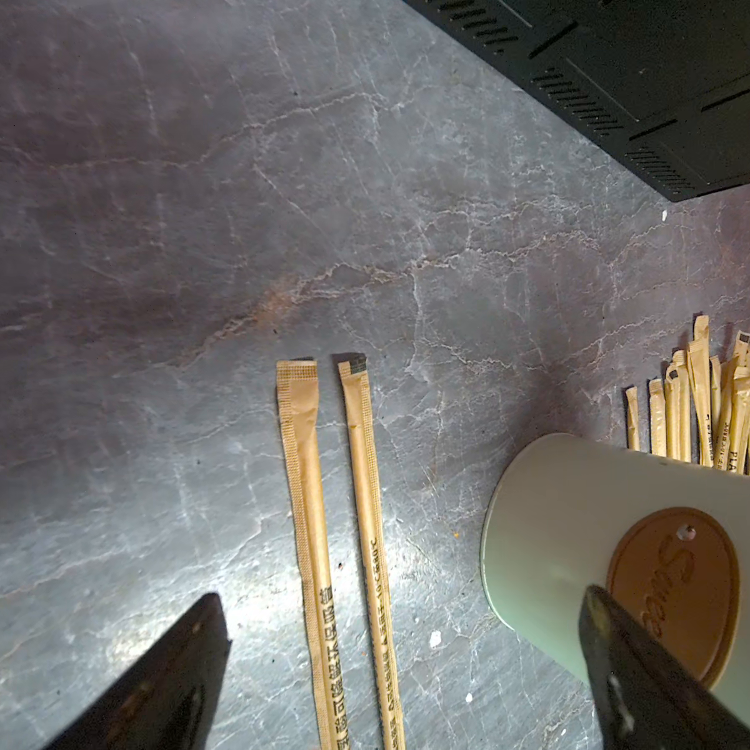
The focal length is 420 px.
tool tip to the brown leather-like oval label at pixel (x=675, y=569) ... 4.2 inches
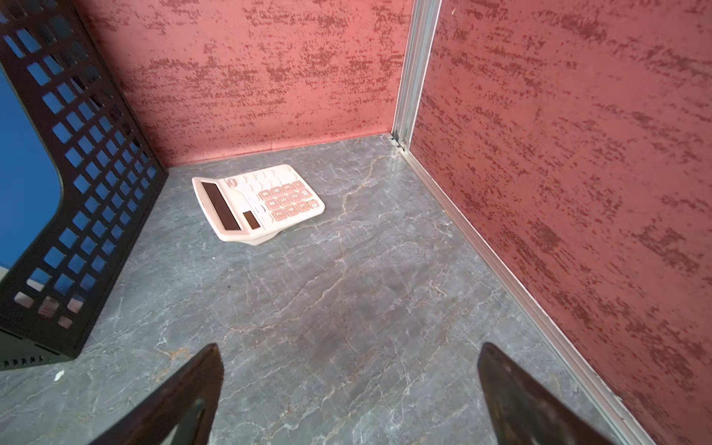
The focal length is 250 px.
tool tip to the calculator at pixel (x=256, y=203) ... 11.2 inches
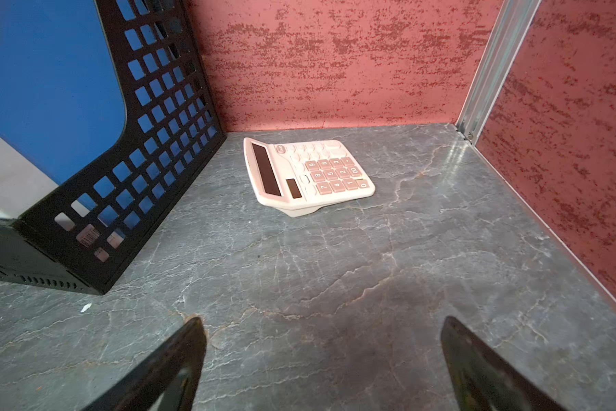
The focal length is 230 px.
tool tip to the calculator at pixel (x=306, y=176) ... 8.1 inches
